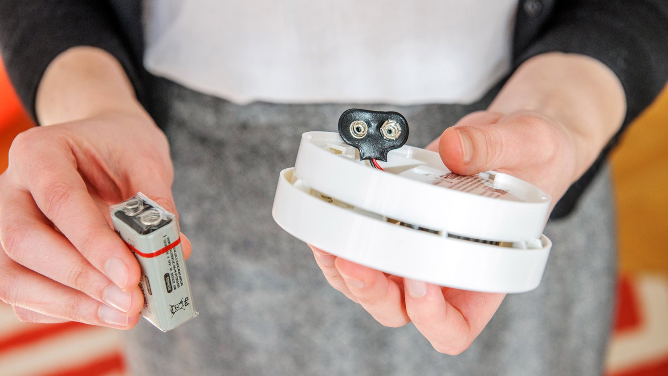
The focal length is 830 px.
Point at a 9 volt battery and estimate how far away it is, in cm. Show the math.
Location: (156, 260)
Opposite edges: (135, 195), (177, 324)
Size in pixels = √((177 − 135)² + (324 − 195)²) = 136 px
Real size ≈ 4.9 cm
Distance = focal length × real size / size in pixels = 830 × 4.9 / 136 = 29.9 cm
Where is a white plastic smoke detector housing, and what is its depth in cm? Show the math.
Location: (416, 215)
Opposite edges: (278, 184), (548, 250)
Size in pixels = √((548 − 278)² + (250 − 184)²) = 278 px
Real size ≈ 9.8 cm
Distance = focal length × real size / size in pixels = 830 × 9.8 / 278 = 29.3 cm
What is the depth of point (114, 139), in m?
0.343
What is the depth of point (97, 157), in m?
0.334
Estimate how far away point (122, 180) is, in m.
0.338
